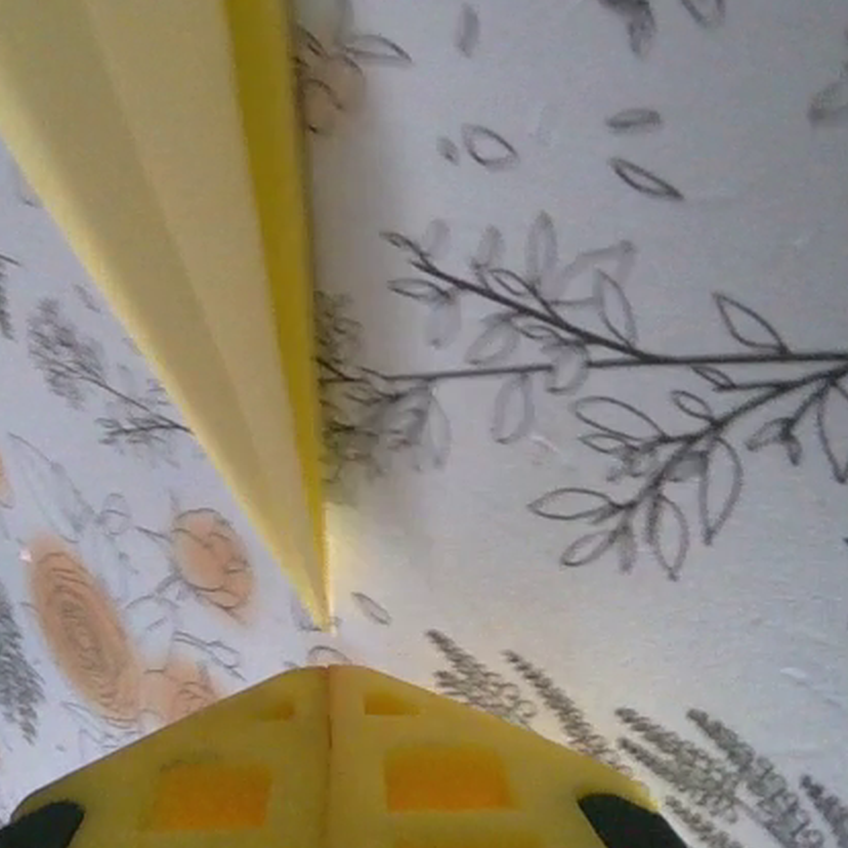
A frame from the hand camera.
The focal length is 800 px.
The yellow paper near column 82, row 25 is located 3.1 in from the end effector's fingertips.
